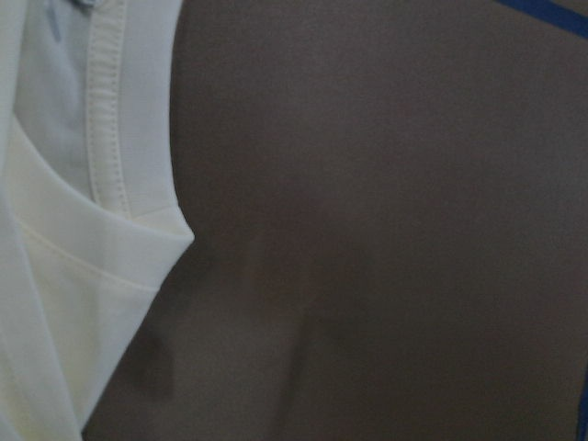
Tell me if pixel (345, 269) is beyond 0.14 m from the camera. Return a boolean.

true

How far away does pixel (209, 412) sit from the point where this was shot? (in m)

I'd estimate 0.174 m.

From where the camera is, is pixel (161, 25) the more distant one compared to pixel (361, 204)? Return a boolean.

false

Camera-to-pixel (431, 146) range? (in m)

Depth: 0.195 m.

